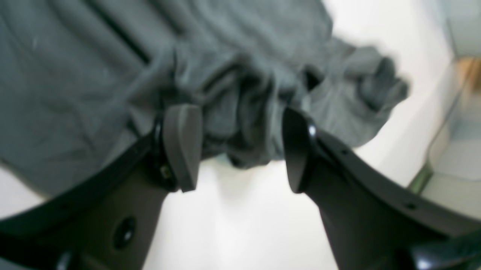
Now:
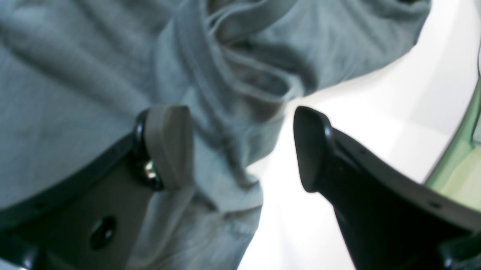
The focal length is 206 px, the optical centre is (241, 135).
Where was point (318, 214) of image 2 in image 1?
[294, 239]
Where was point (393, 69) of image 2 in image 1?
[359, 147]
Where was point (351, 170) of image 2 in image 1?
on the gripper
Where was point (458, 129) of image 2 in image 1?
hidden
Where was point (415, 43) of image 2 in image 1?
[374, 134]
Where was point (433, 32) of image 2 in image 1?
[387, 128]
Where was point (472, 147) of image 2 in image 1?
hidden
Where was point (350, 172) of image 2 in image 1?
on the gripper
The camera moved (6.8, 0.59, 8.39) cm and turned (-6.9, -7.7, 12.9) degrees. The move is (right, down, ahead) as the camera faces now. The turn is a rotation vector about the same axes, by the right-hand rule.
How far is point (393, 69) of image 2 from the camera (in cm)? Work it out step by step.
Same point in image 1: (359, 147)
Lens distortion: small
Without the rotation = (359, 147) rotated by (6.9, 7.7, -12.9) degrees = (397, 90)
Parallax in y = 90 − 69 = 21 px
Pixels from centre = 90 − 135 = -45 px
Depth = (focal length × move down − pixels from centre × move ahead) / parallax = (206 × 0.59 − (-45) × 8.39) / 21 = (121.54 − (-377.55)) / 21 = 499.09 / 21 = 23.8 cm
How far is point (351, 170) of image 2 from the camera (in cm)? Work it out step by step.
Same point in image 1: it moves with the camera, so can't triangulate
Depth ≈ 6.7 cm
